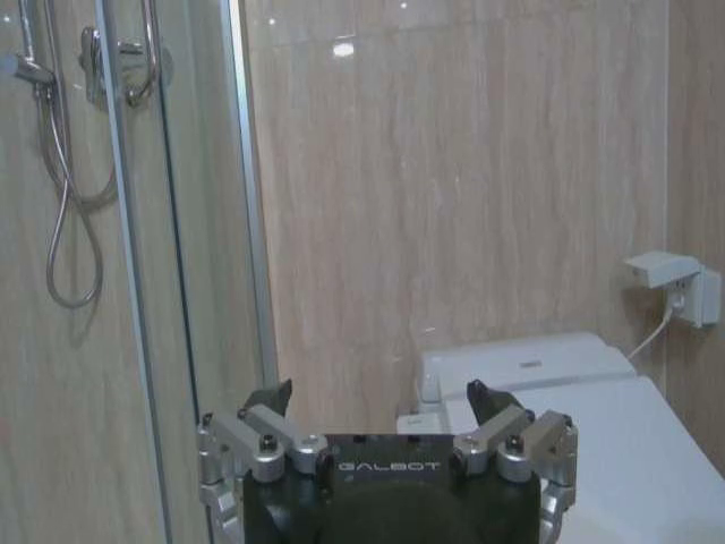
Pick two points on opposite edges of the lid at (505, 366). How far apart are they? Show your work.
Actual size ≈ 42.1 cm
Edges: (419, 378), (620, 352)
Size in pixels = √((620 − 419)² + (378 − 352)²) = 203 px
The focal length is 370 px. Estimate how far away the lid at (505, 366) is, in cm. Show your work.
Depth = focal length × actual size ÷ size in pixels = 370 × 42.1 ÷ 203 = 76.7 cm
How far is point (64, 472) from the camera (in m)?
1.012
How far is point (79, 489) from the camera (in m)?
1.014
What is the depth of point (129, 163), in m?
0.532
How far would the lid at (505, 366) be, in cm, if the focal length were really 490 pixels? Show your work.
Depth = focal length × actual size ÷ size in pixels = 490 × 42.1 ÷ 203 = 101.6 cm
